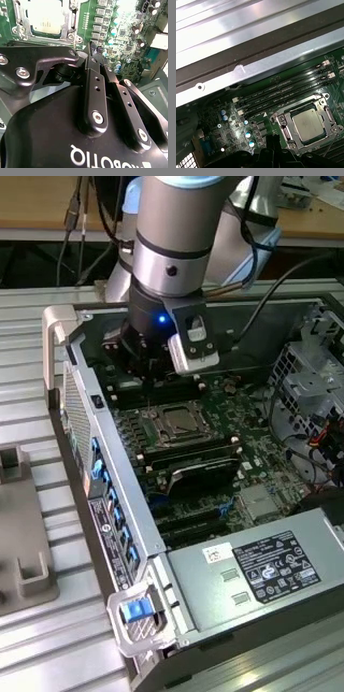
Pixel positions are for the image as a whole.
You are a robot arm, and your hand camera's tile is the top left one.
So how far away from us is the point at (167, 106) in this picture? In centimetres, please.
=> That's 15.5 cm.
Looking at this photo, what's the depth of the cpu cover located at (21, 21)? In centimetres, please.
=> It's roughly 18.2 cm from the lens.
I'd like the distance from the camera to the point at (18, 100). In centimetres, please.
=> It's 7.3 cm away.
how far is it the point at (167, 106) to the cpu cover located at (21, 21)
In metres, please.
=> I get 0.208 m.
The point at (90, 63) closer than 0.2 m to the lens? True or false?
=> true
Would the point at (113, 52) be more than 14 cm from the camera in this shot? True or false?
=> true
